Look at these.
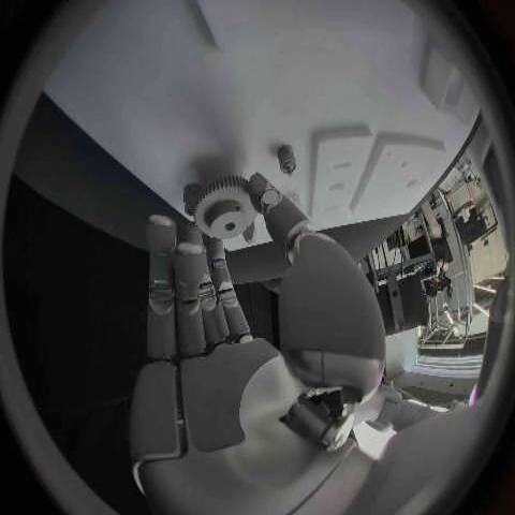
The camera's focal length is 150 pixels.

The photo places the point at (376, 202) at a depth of 6.3 in.
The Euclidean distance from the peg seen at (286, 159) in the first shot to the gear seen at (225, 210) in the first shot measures 2.3 in.
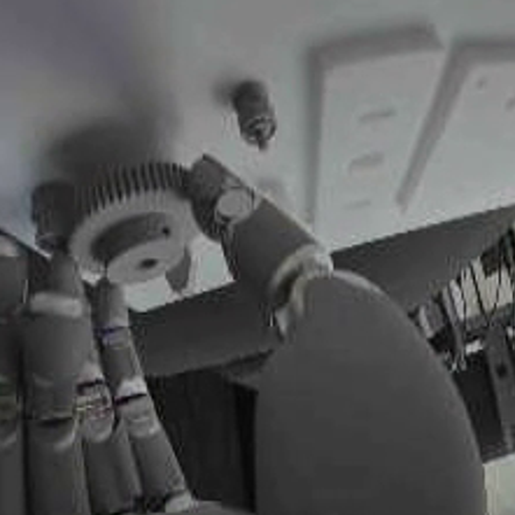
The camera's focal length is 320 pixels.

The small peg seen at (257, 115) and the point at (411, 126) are 3.2 in apart.
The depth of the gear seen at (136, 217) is 4.7 in.
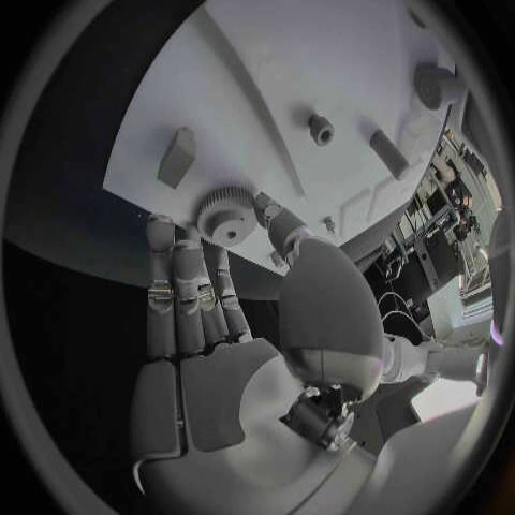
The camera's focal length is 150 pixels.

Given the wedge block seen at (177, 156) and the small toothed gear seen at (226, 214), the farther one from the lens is the small toothed gear.
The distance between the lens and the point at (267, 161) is 4.0 in.
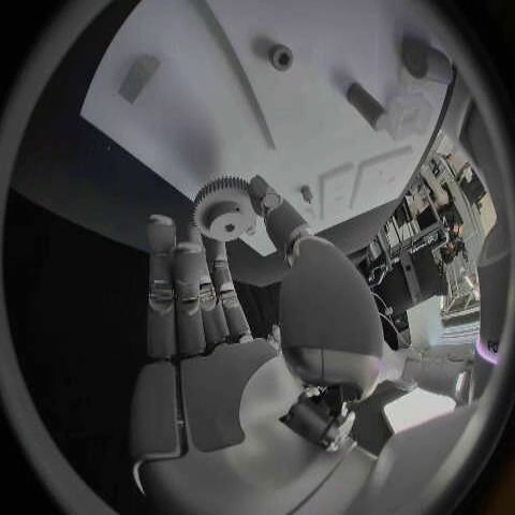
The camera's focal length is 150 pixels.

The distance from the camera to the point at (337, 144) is 4.9 in.
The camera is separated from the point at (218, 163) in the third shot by 3.7 in.
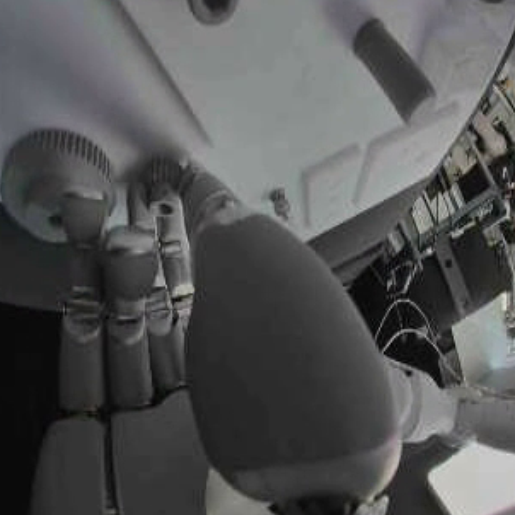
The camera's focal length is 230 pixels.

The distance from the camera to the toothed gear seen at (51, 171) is 2.6 in.
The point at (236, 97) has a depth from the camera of 3.3 in.
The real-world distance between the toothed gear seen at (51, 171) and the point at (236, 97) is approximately 3.2 in.
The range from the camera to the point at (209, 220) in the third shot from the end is 4.6 in.
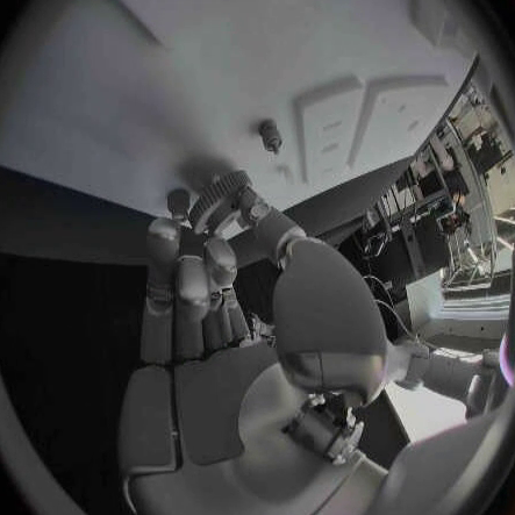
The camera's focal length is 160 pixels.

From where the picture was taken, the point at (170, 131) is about 3.0 in away.
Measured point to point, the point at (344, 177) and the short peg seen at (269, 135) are 6.5 in apart.
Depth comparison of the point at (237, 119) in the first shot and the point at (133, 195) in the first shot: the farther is the point at (133, 195) in the first shot.
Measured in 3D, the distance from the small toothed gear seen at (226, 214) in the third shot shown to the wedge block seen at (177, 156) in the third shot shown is 2.3 in.
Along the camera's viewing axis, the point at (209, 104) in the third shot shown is 2.4 in out.
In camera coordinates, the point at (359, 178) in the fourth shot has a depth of 6.8 in.
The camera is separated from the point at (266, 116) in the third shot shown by 3.0 in.
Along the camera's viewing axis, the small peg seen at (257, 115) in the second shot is 4.2 in out.
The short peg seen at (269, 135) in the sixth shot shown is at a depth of 3.7 in.
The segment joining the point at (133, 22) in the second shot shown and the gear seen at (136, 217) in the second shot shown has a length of 2.4 in.
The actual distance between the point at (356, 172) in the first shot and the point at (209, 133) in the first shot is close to 5.5 in.
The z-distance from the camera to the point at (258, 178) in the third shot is 4.5 in.
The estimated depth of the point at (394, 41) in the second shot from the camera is 4.1 in.
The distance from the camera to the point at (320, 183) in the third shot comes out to 4.7 in.
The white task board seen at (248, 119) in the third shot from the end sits 4.0 in from the camera.
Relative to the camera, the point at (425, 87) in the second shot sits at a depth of 4.7 in.
